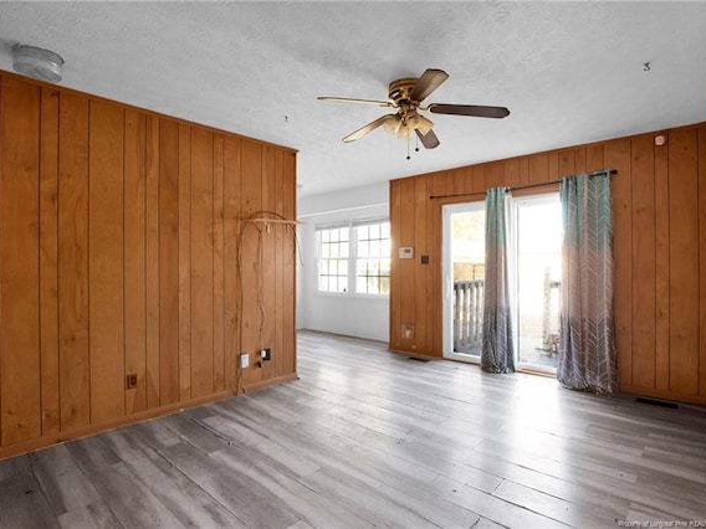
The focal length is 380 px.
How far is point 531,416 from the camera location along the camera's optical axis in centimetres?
314

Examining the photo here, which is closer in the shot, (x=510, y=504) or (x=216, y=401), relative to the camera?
(x=510, y=504)

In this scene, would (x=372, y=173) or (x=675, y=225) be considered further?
(x=372, y=173)

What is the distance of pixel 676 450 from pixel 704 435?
0.45m

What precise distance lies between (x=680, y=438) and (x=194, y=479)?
3330mm

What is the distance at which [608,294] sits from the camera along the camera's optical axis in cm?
378

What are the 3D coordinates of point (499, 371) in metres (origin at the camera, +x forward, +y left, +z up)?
(4.42, -1.71, -1.26)

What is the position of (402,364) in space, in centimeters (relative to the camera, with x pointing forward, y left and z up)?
(484, -63, -128)

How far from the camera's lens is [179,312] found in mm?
3332

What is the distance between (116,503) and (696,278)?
4.74 m

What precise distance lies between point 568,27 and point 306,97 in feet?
5.72

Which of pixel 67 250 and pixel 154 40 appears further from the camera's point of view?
pixel 67 250

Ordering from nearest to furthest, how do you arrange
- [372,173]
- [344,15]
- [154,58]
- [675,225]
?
1. [344,15]
2. [154,58]
3. [675,225]
4. [372,173]

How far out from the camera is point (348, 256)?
6879mm

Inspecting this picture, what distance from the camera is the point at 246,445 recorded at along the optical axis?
266cm

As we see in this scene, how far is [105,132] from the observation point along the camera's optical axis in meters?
2.93

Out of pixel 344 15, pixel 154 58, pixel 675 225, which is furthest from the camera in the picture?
pixel 675 225

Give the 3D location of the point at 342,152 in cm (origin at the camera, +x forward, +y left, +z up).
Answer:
(431, 12, 128)

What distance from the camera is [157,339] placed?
319cm

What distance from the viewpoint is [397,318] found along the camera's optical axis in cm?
564

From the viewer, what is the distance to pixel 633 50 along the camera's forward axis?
2256 millimetres

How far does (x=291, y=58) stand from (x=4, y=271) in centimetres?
233

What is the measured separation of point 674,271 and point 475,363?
228 centimetres
